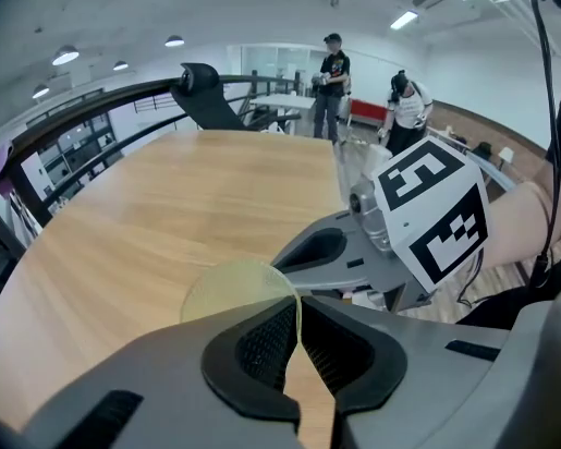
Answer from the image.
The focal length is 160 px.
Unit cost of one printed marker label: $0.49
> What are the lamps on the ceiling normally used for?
Lighting the room.
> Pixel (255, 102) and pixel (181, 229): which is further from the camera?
pixel (255, 102)
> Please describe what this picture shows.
A gripper holds a pale, translucent round object over a wooden tabletop, with a second device bearing black-and-white markers beside it and two people standing in the background of a bright room.
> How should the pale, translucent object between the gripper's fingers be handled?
It should be held gently by its rim so that it is not crushed or dropped.
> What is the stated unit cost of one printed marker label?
The stated unit cost of one printed marker label is $0.49.
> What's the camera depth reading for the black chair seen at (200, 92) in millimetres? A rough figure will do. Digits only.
723
